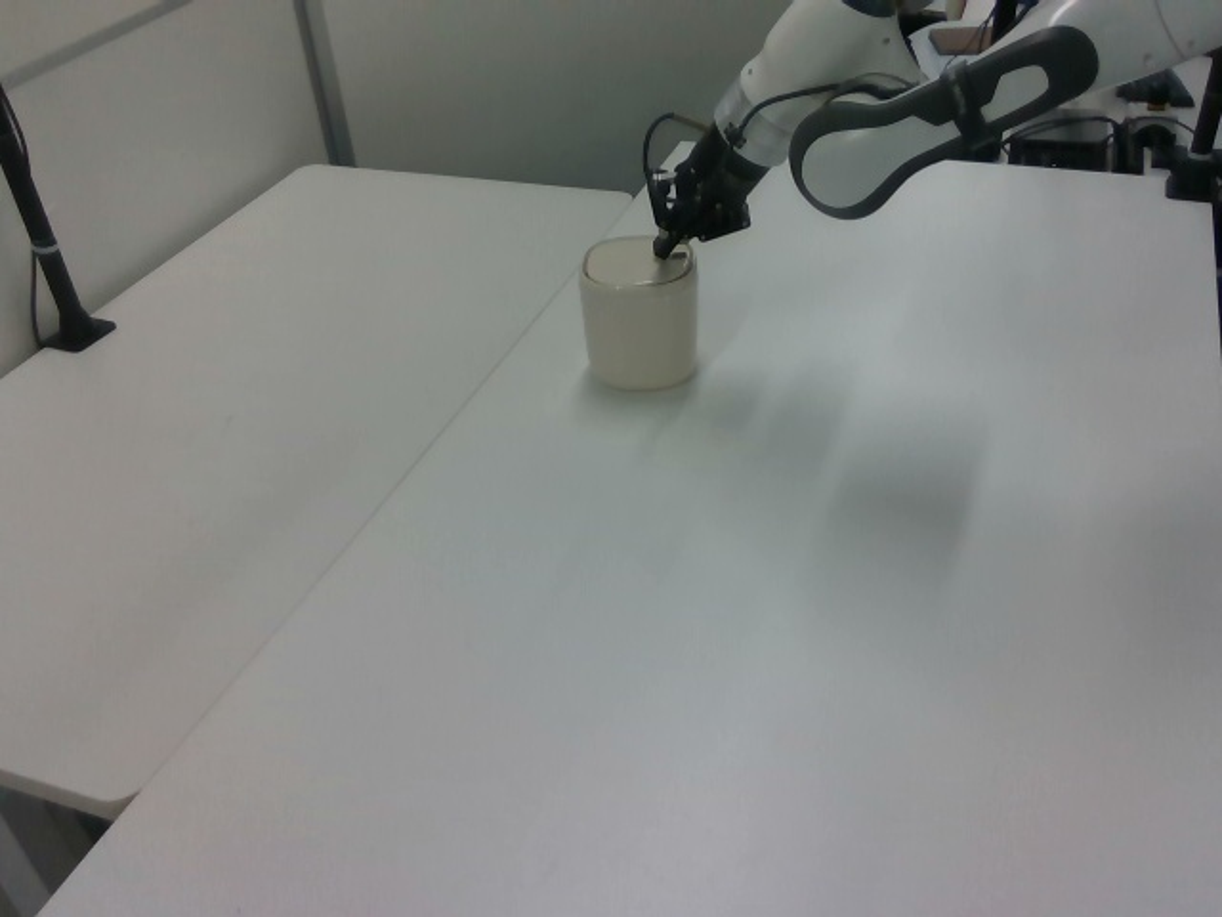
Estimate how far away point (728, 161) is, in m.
1.14
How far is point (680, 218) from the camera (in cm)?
122.0
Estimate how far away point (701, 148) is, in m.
1.16
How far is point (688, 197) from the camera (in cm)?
120.2
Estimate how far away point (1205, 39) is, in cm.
87.6
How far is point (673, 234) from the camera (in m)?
1.25
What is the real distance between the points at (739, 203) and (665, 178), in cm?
8.4
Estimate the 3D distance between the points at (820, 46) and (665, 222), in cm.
26.9
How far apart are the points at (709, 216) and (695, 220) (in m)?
0.02
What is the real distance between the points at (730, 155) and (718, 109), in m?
0.04
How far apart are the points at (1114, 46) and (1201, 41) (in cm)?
6.3
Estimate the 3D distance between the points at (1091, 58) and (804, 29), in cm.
24.7
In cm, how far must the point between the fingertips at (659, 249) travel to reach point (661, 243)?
1.9
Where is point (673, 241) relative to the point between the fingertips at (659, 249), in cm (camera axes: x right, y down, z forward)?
1.3, -0.4, -2.4
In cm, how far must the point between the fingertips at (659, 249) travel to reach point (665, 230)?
3.9
